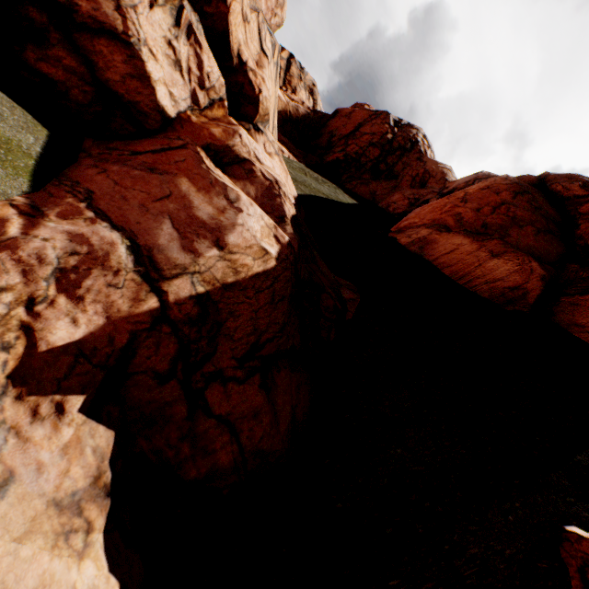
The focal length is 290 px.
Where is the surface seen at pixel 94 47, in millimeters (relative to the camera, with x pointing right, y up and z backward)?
(-5039, 6221, -7414)

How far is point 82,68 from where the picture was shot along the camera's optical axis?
7574 millimetres

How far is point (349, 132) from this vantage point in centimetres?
3181

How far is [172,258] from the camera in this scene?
578cm

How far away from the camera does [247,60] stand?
454 inches

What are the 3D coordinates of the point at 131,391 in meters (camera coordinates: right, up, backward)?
(-2.77, -1.65, -5.00)

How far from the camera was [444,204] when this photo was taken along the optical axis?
16219 mm

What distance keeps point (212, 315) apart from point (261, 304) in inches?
48.8

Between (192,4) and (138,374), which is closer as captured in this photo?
(138,374)

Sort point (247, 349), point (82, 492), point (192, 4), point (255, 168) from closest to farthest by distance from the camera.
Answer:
1. point (82, 492)
2. point (247, 349)
3. point (255, 168)
4. point (192, 4)

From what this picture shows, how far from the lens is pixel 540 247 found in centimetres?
1383

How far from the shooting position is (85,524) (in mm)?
3641

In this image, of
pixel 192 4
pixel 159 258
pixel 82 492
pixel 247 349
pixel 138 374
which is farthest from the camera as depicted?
pixel 192 4

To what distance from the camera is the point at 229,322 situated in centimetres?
635

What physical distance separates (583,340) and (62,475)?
15.9m

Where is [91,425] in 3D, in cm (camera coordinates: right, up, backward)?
(-300, -194, -435)

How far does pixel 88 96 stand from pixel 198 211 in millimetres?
4918

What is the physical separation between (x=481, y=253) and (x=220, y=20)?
13.9 meters

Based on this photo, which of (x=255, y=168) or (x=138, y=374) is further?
(x=255, y=168)

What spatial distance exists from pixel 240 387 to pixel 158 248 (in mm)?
3283

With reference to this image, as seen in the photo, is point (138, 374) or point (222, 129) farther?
point (222, 129)

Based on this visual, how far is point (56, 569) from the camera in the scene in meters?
3.16

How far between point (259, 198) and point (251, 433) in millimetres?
6273
